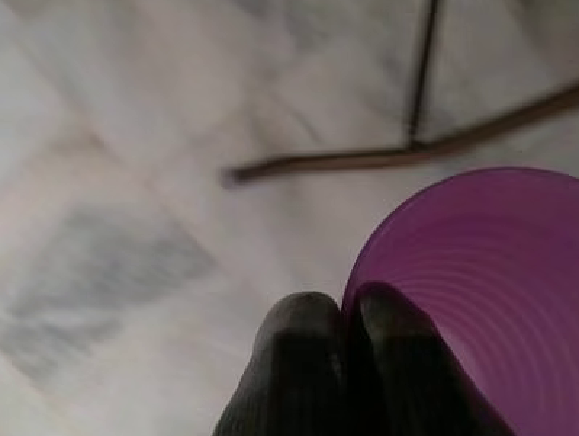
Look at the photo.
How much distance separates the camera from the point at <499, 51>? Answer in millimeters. roughly 835 millimeters
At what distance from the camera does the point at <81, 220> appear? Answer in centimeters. roughly 72.9 centimeters
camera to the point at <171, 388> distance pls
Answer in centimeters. roughly 64.9 centimeters
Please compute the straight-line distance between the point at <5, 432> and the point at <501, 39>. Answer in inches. roughly 31.5 inches
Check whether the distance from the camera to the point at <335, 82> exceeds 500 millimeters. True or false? true
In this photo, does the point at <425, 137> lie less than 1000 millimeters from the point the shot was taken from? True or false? true
